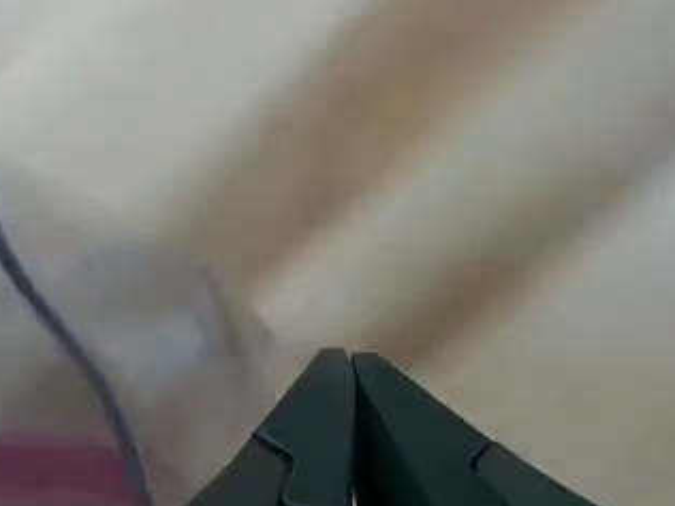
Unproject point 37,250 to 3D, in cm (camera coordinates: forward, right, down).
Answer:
(20.4, -9.1, -0.1)

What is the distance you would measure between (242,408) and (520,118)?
10.9cm

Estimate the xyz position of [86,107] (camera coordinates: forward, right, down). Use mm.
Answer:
(205, -76, -44)

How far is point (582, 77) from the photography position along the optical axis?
18.4 cm

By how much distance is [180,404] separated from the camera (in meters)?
0.195

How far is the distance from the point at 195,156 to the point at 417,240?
2.68 inches

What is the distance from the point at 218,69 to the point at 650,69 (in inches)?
4.56

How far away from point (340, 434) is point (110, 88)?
0.161 m

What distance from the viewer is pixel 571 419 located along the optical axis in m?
0.179

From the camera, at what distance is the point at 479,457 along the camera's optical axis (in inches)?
2.83

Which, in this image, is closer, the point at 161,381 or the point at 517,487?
the point at 517,487

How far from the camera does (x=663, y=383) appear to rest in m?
0.177

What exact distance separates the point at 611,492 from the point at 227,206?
0.415 ft

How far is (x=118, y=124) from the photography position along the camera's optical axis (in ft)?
0.667

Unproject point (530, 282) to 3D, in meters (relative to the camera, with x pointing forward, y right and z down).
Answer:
(0.183, 0.050, 0.008)

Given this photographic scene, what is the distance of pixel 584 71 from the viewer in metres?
0.184

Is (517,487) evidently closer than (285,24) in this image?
Yes

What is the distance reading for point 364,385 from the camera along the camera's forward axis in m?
0.091

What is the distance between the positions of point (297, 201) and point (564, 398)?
0.088m

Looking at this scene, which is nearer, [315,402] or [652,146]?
[315,402]

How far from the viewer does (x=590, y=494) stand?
0.178 metres
